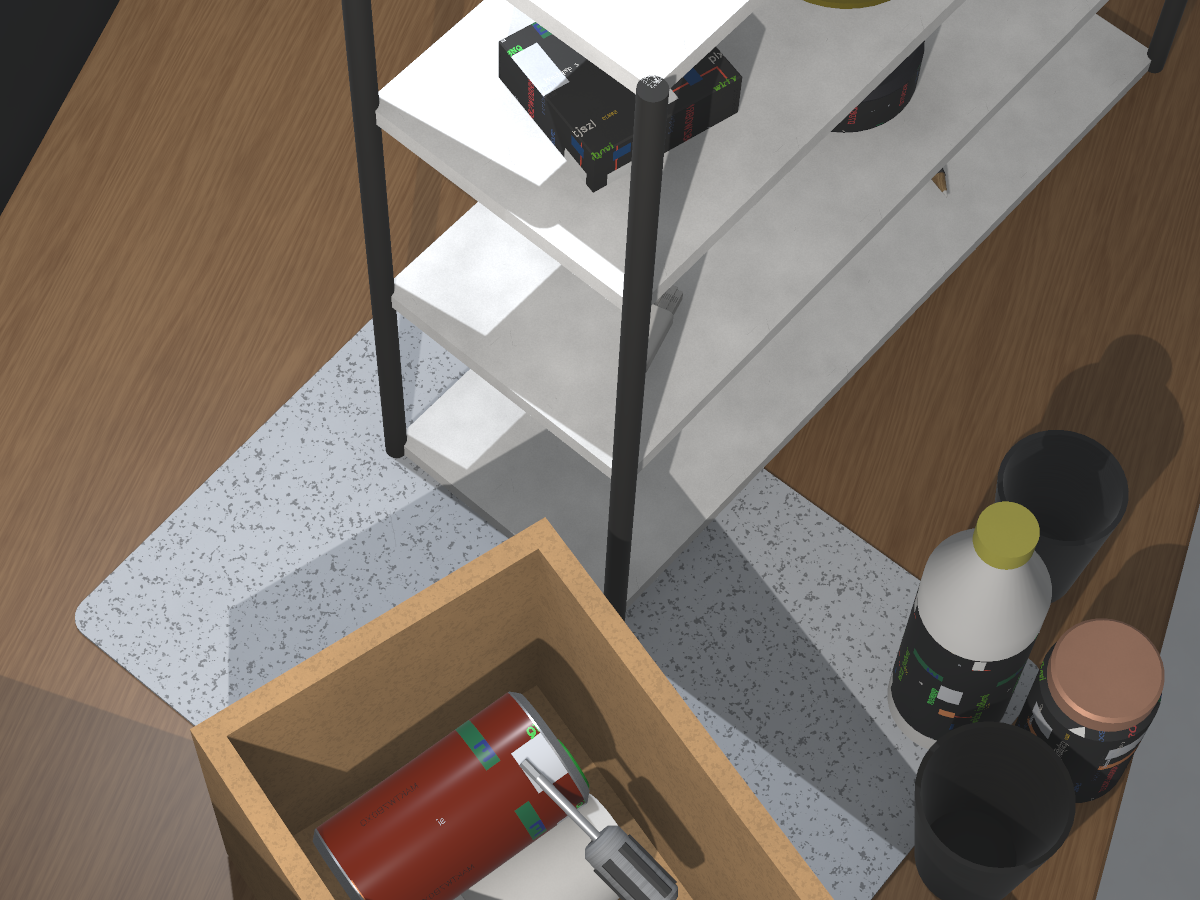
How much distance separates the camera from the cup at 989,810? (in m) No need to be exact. 1.4 m
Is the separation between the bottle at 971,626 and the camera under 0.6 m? No
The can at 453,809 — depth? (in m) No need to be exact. 1.2 m
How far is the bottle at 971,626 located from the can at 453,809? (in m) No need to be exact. 0.3 m
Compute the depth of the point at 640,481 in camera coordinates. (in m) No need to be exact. 1.4 m
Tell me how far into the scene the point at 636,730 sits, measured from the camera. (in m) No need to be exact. 1.3 m
